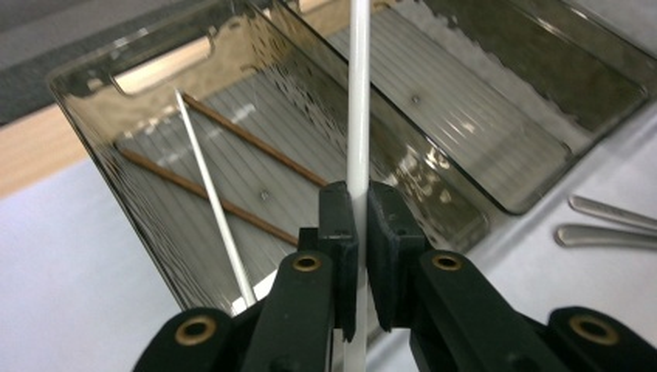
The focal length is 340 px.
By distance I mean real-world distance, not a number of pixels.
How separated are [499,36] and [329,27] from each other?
0.17m

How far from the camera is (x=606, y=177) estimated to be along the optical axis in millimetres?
288

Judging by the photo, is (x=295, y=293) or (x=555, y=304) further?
(x=555, y=304)

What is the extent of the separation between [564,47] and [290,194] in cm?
24.5

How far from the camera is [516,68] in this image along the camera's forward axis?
30.6cm

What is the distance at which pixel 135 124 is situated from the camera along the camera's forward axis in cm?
29.4

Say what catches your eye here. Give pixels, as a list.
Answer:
- white chopstick (358, 117)

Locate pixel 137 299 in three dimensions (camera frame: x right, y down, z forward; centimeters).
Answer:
(-13.3, 7.9, 23.2)

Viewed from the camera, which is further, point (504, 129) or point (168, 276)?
point (504, 129)

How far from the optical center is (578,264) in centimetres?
25.3

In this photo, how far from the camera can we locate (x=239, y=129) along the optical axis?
0.29 metres

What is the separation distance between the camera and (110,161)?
0.750ft

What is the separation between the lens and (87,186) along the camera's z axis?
0.27 m

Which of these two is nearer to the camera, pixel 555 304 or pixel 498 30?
pixel 555 304

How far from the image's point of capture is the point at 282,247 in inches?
9.85

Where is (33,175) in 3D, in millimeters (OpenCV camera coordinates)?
(-259, -9, 293)

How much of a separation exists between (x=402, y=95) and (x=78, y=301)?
0.31 meters

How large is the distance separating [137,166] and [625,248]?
39.4 cm
